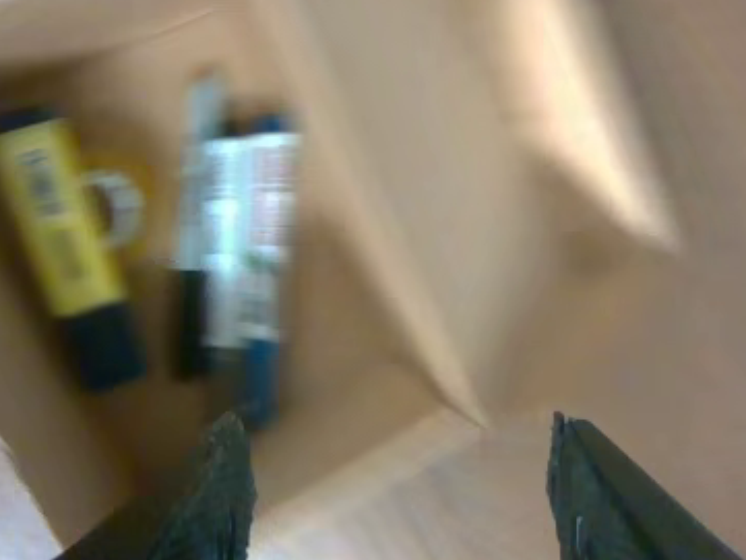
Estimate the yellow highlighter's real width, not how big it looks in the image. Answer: 0.028 meters or so.
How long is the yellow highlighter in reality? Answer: It's about 0.116 meters long.
